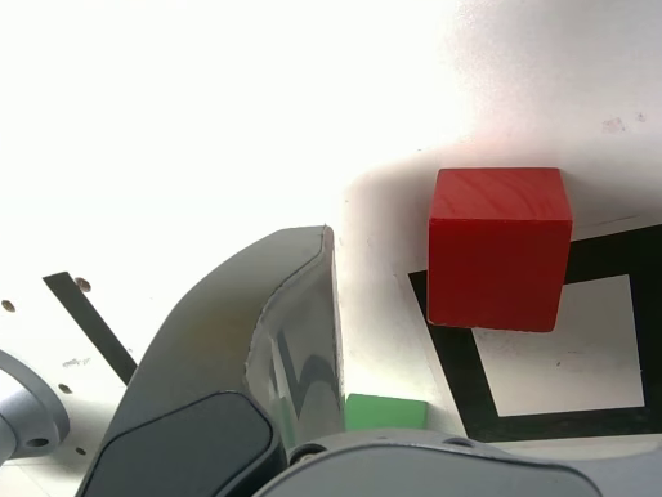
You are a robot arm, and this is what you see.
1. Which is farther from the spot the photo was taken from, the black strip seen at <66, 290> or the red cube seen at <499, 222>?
The black strip is further.
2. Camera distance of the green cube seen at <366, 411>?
About 24.6 centimetres.
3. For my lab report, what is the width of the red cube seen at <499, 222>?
I'd say 4.0 centimetres.
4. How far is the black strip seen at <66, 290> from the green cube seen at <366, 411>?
Around 17.1 centimetres, point to point.
